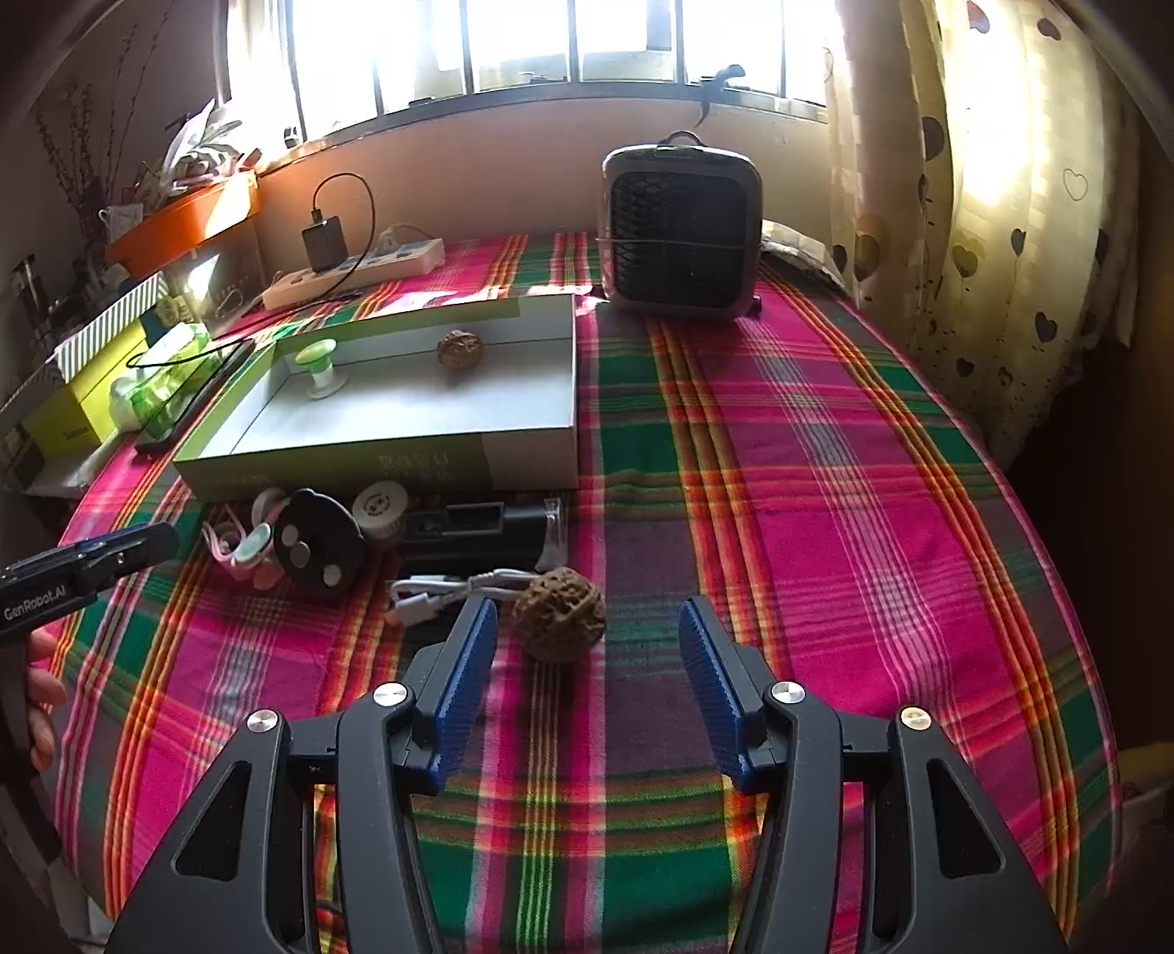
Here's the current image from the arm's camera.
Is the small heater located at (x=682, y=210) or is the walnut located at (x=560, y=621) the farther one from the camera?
The small heater.

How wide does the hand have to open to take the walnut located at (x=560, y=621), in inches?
1.2 inches.

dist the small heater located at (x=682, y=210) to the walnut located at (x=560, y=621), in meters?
0.269 meters.

